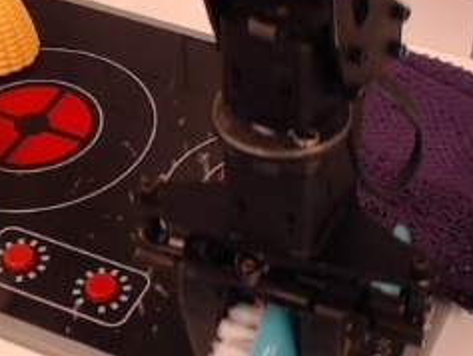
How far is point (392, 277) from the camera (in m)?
0.366
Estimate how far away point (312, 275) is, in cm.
39.1
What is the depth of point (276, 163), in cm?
34.0
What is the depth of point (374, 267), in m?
0.367
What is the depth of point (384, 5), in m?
0.333
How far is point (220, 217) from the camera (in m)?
0.385
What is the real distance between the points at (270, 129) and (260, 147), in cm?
0.8
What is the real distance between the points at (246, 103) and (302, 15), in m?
0.031
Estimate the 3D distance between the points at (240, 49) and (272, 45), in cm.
1.1
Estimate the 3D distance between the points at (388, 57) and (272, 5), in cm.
4.1
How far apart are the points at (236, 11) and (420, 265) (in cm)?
9.8
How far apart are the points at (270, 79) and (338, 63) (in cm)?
2.0
